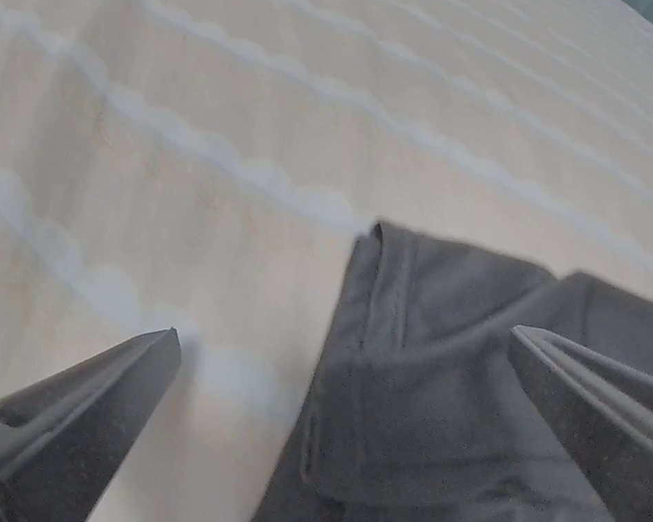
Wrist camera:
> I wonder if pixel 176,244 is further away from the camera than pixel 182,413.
Yes
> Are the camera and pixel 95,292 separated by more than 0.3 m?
No
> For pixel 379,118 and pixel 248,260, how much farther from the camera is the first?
Around 0.051 m
